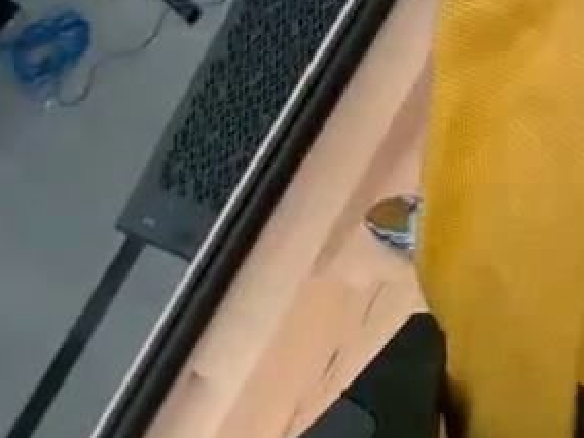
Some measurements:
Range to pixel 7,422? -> About 5.7 ft.
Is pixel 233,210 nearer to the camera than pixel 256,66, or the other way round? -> Pixel 233,210.
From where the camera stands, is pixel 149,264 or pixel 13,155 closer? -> Pixel 149,264.
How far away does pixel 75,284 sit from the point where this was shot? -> About 5.9 ft.
